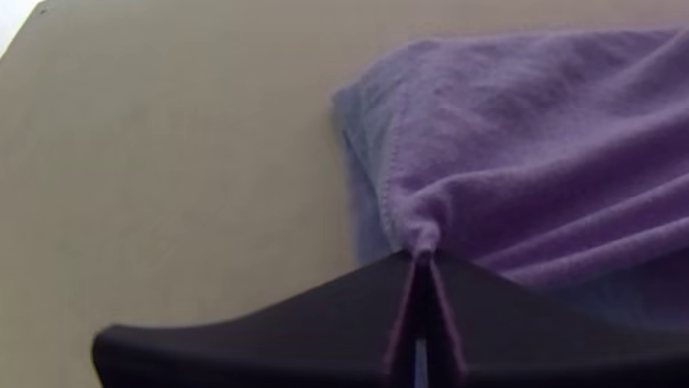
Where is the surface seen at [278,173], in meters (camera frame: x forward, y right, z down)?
(0.185, -0.026, -0.007)

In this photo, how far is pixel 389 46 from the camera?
0.703 feet

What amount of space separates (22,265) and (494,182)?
0.205 metres

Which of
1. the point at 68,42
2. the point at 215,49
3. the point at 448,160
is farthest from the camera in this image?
the point at 68,42

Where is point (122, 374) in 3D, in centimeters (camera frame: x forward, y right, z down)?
(4.6, -2.5, 2.0)

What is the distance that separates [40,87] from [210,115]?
0.154 metres

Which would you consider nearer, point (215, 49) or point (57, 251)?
point (57, 251)

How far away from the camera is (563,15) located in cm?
20.6

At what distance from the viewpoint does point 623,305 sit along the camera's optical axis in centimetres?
12.5

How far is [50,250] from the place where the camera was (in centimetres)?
18.6

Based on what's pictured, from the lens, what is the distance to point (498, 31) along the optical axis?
0.208 metres

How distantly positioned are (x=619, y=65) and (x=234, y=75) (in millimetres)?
175

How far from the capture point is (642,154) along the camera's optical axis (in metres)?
0.141

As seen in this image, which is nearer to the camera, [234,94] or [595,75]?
[595,75]

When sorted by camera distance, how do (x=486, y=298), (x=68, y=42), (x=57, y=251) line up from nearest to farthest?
1. (x=486, y=298)
2. (x=57, y=251)
3. (x=68, y=42)

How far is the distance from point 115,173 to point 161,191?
3.2cm

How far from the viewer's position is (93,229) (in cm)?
18.8

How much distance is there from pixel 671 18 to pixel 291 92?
19.8 cm

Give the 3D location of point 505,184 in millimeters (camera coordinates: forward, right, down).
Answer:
(135, 47, -2)

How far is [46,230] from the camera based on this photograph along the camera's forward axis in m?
0.193

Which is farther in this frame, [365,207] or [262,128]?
[262,128]

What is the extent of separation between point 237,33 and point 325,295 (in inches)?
8.14

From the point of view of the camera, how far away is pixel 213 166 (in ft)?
0.636
